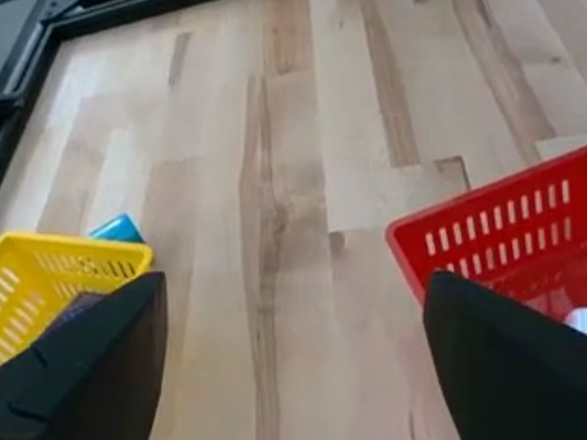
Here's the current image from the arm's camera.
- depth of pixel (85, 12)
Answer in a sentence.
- Pixel (85, 12) is at a depth of 614 millimetres.
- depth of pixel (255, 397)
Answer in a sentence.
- Pixel (255, 397) is at a depth of 315 millimetres.
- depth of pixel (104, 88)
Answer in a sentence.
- Pixel (104, 88) is at a depth of 541 millimetres.
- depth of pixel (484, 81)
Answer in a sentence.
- Pixel (484, 81) is at a depth of 423 millimetres.
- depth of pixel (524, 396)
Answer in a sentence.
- Pixel (524, 396) is at a depth of 79 millimetres.
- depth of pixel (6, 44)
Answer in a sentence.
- Pixel (6, 44) is at a depth of 2568 millimetres.
